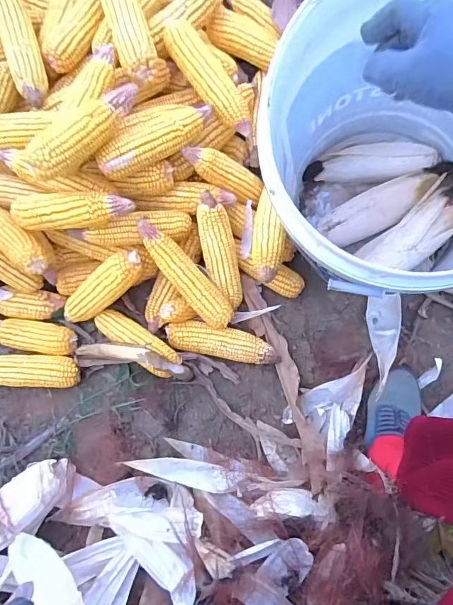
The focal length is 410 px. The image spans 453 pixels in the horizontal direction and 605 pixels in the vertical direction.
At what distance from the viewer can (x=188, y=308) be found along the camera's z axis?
0.704 meters

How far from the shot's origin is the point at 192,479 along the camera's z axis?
26.13 inches

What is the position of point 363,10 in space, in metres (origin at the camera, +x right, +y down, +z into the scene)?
(0.149, -0.310, 0.474)

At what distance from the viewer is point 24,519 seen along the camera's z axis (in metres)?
0.657

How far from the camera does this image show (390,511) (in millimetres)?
506

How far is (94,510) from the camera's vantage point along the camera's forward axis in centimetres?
69.3

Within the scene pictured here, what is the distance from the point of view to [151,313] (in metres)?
0.729

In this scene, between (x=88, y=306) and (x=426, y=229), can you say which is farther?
(x=88, y=306)

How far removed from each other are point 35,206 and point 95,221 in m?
0.106

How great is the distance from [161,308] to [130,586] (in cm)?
45.7

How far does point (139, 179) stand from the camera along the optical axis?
2.228 ft

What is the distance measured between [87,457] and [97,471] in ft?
0.102

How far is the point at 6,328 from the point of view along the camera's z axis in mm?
760

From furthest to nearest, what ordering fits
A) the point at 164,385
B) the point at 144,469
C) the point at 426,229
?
the point at 164,385
the point at 144,469
the point at 426,229

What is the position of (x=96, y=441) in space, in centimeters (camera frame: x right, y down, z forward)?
(-23.1, 25.1, 73.3)

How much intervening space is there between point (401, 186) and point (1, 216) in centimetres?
62.4

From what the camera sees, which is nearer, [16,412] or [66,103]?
[66,103]

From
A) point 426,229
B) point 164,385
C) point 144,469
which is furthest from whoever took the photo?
point 164,385

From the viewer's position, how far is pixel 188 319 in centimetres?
70.9

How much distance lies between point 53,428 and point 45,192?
15.76 inches

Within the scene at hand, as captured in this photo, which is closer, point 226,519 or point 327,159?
point 226,519

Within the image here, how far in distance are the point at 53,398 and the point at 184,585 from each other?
0.393m

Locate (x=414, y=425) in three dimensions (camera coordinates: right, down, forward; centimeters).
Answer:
(25.6, 16.7, 53.1)
